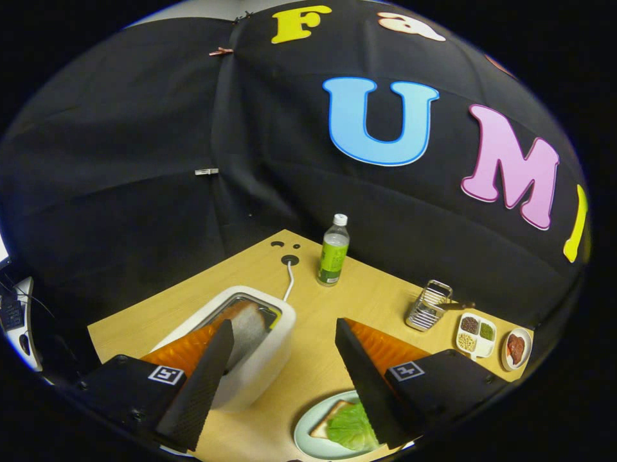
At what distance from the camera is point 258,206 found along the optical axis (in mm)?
869

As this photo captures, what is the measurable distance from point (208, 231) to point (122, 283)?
1.515 feet

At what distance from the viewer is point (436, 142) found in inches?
17.06

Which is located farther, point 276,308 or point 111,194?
point 111,194

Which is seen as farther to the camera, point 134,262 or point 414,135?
point 134,262

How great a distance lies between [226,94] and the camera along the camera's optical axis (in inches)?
24.66

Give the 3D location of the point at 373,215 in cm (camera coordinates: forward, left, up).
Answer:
(62.7, -19.9, 5.4)

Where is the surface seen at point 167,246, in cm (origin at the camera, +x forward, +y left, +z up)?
(69.2, 54.9, -6.3)

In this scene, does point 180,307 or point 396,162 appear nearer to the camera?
point 180,307

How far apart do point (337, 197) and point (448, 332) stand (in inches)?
22.50

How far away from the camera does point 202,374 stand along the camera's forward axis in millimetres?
66

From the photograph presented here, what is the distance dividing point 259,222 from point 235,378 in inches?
31.62

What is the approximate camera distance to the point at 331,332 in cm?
40.0

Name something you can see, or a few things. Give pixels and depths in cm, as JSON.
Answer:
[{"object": "table", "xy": [313, 366], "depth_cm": 31.7}]

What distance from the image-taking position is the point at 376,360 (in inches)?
3.29

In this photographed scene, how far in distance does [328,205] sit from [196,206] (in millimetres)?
520

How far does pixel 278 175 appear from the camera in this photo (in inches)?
29.88

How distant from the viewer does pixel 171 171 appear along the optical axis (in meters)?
0.62
